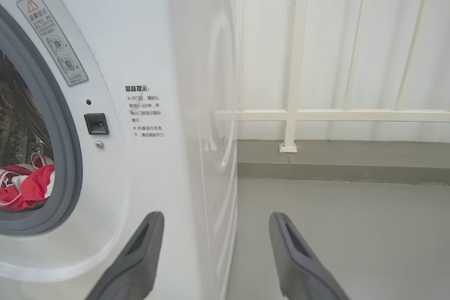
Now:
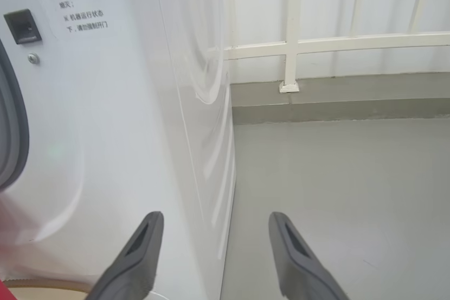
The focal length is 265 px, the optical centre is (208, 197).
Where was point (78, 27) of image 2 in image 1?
[142, 134]
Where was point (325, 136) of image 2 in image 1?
[320, 194]
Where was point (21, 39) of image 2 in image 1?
[93, 131]
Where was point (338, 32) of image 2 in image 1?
[333, 104]
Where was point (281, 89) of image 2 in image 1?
[281, 149]
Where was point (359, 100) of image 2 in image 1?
[351, 164]
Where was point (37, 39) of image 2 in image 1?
[106, 133]
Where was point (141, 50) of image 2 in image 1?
[183, 151]
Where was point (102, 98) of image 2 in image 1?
[149, 178]
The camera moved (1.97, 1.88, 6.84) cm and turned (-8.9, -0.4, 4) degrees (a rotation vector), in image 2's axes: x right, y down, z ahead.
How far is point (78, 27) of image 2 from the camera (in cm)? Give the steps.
Same point in image 1: (142, 134)
Lens distortion: small
Without the rotation = (142, 134) rotated by (8.9, 0.4, -4) degrees = (135, 94)
Disparity in y = 94 - 27 = 67 px
Pixels from centre = 94 - 197 = -103 px
Depth = (focal length · move down - pixels from centre · move ahead) / disparity = (265 · 1.88 - (-103) · 6.84) / 67 = (498.2 - (-704.52)) / 67 = 1202.72 / 67 = 18.0 cm
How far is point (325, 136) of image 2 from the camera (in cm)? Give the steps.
Same point in image 1: (320, 194)
Lens distortion: small
Without the rotation = (320, 194) rotated by (8.9, 0.4, -4) degrees = (322, 144)
Disparity in y = 144 - 136 = 8 px, too small to triangulate
Estimated depth ≈ 94.8 cm
